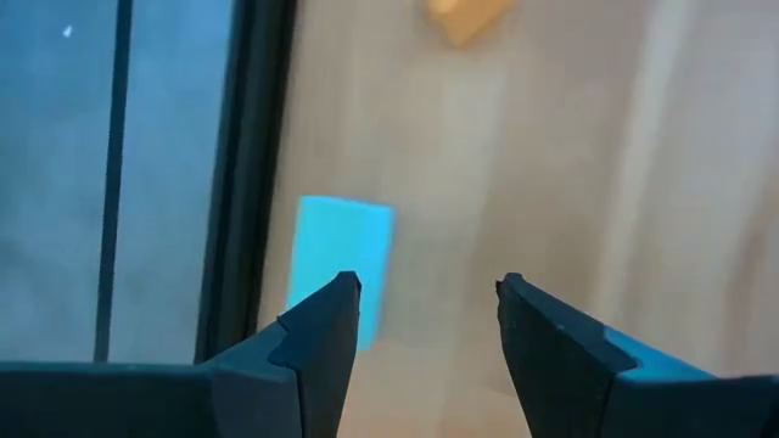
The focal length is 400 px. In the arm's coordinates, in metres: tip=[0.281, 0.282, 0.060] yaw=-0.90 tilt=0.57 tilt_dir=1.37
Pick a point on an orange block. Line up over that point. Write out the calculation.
Orange block: at (469, 18)
Spot straight below the gripper: (473, 278)
Offset right in the picture ≈ 0.004 m
Offset up in the picture ≈ 0.104 m
Picture right, in the arm's axes = (cos(yaw), sin(yaw)) = (cos(-0.90), sin(-0.90)) = (0.622, -0.783)
Picture up, in the arm's axes = (-sin(yaw), cos(yaw)) = (0.783, 0.622)
Move = offset right × picture right + offset up × picture up = 0.004 × (0.622, -0.783) + 0.104 × (0.783, 0.622) = (0.084, 0.062) m
Target = tip + move = (0.281, 0.282) + (0.084, 0.062) = (0.365, 0.344) m
Length of the move = √(0.084² + 0.062²) = 0.104 m
Lined up already (within 0.02 m)? 0.104 ≥ 0.02, so no
